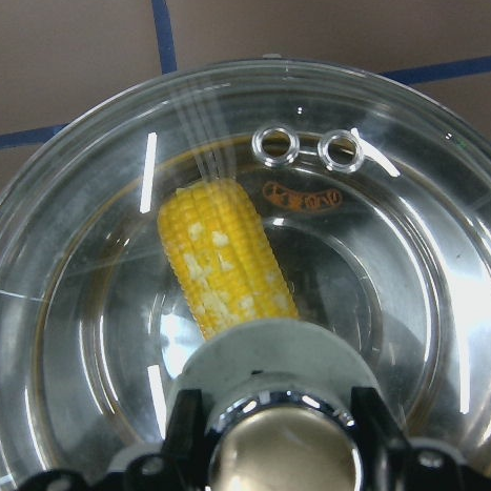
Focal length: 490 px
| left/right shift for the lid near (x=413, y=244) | Right by 0.07m. |
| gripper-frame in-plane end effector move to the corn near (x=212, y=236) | Left by 0.02m; up by 0.05m. |
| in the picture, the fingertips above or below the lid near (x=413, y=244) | Below. |
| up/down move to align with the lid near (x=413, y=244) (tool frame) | Up by 0.05m. |
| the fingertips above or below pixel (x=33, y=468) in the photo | Above. |
